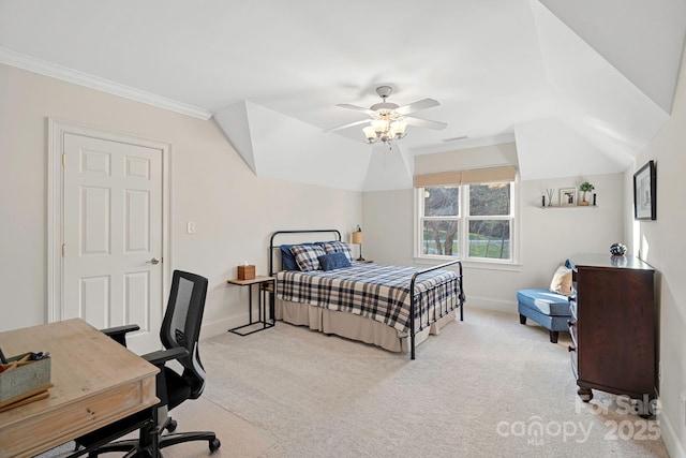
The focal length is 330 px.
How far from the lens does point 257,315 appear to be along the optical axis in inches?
173

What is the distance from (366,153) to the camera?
562 cm

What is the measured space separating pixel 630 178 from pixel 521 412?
287cm

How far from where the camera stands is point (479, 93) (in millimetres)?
3236

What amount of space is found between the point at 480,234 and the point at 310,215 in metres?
2.70

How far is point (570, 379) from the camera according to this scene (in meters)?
2.76

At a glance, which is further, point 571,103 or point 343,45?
point 571,103

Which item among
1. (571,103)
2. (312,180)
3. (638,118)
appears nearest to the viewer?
(638,118)

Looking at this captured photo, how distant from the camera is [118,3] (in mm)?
1941

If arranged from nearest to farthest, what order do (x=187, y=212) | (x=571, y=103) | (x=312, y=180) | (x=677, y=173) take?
(x=677, y=173)
(x=571, y=103)
(x=187, y=212)
(x=312, y=180)

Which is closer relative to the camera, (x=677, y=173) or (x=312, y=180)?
(x=677, y=173)

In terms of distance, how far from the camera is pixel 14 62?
251cm

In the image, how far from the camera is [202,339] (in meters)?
3.72

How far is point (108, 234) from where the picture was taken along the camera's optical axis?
3.08 m

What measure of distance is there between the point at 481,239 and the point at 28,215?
5.34 metres

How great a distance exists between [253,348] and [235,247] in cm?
127

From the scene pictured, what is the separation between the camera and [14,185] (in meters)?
2.53

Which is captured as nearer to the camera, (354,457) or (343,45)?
(354,457)

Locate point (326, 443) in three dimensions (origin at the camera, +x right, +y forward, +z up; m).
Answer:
(-0.10, 1.97, -1.28)

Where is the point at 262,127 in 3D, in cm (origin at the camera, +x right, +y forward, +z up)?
(-95, 386, 119)

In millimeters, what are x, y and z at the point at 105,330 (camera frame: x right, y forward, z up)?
(-1305, 1812, -560)

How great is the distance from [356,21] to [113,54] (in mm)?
1882

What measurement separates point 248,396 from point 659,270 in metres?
3.05
